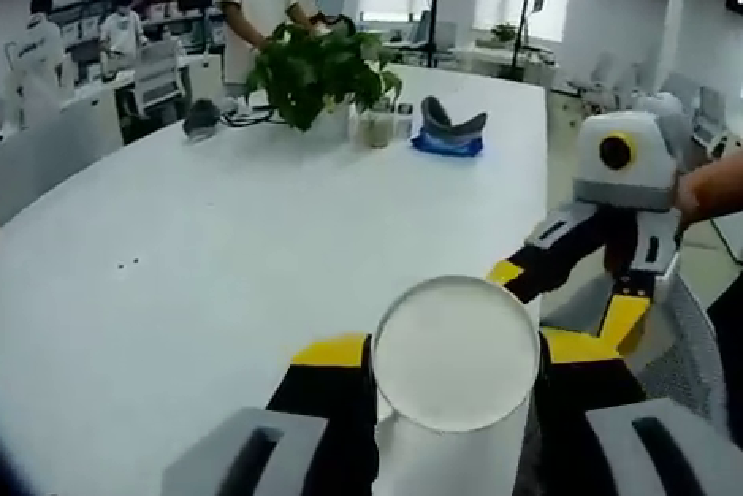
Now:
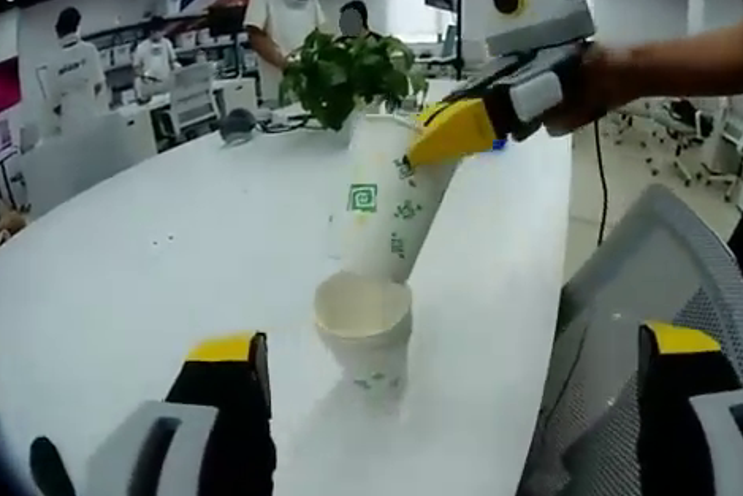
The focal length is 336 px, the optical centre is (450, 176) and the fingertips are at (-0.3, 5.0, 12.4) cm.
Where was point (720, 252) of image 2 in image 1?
[700, 323]
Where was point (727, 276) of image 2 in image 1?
[702, 340]
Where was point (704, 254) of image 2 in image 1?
[685, 323]
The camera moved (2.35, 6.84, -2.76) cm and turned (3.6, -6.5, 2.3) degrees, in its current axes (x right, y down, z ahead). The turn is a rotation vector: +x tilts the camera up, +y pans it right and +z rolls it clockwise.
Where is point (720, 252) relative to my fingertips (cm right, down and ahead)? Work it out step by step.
Same point in image 1: (700, 323)
Lens distortion: too large to triangulate
Estimated depth: about 19.8 cm
Right of the camera: about 21.5 cm
Down from the camera: about 6.1 cm
Offset = (right, down, depth) - fingertips = (21.5, 6.1, 19.8) - (-0.3, 5.0, 12.4) = (21.8, 1.1, 7.4) cm
Between the fingers? no
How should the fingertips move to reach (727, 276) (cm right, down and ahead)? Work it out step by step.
Same point in image 1: (702, 340)
Lens distortion: too large to triangulate
Estimated depth: about 17.9 cm
Right of the camera: about 20.9 cm
Down from the camera: about 7.5 cm
Offset = (right, down, depth) - fingertips = (20.9, 7.5, 17.9) - (-0.3, 5.0, 12.4) = (21.2, 2.5, 5.5) cm
Between the fingers? no
